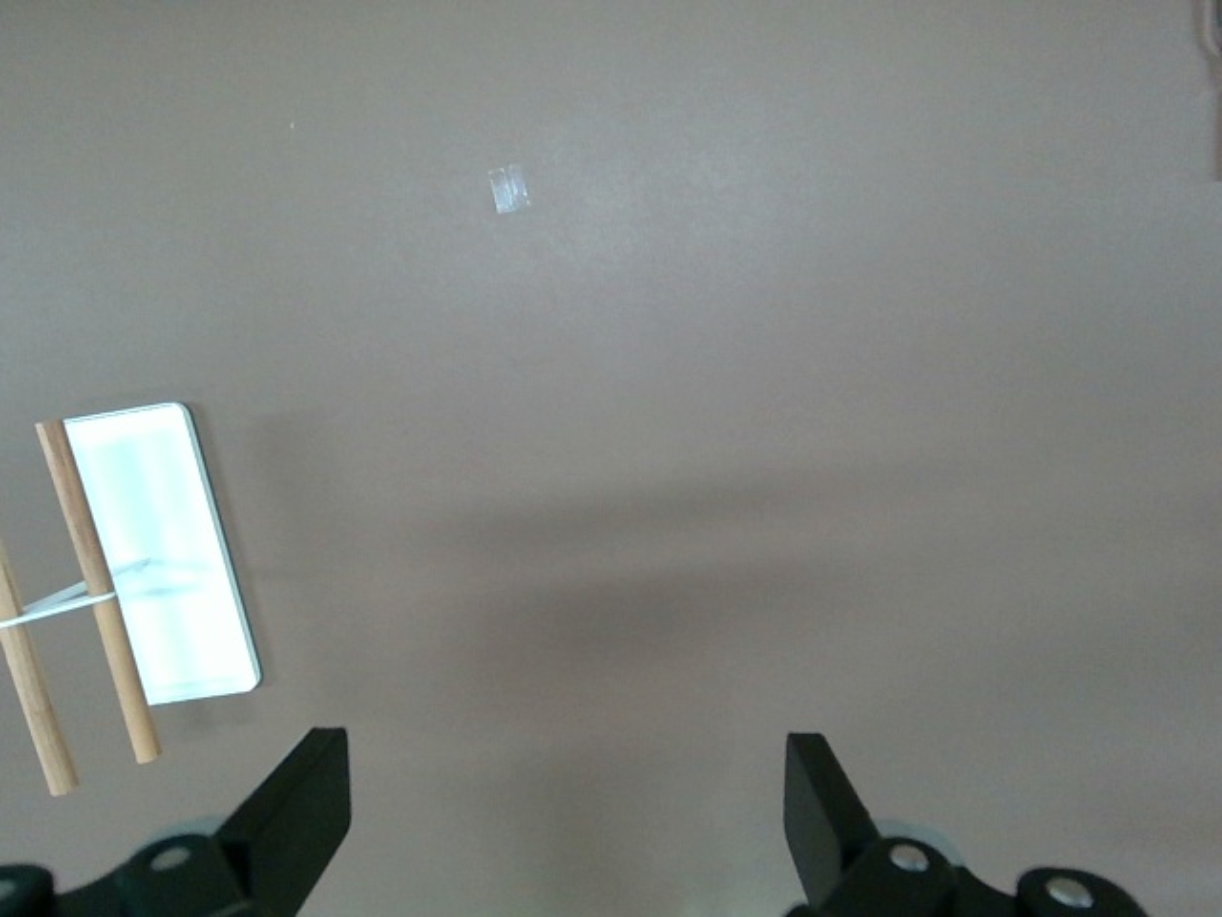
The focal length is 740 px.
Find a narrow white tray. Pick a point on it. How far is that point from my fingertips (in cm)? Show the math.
Where the fingertips would meet: at (570, 746), depth ≈ 16.4 cm
Narrow white tray: at (138, 457), depth ≈ 57.8 cm
Forward = object depth - fingertip depth = 57.8 - 16.4 = 41.4 cm
Right of the fingertips ≈ -36.7 cm
Down from the fingertips ≈ -7.0 cm
Total distance = √(forward² + right² + down²) = √(41.4² + (-36.7)² + (-7.0)²) = 55.8 cm
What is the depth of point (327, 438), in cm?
57.2
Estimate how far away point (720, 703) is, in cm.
60.0
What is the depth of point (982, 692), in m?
0.590
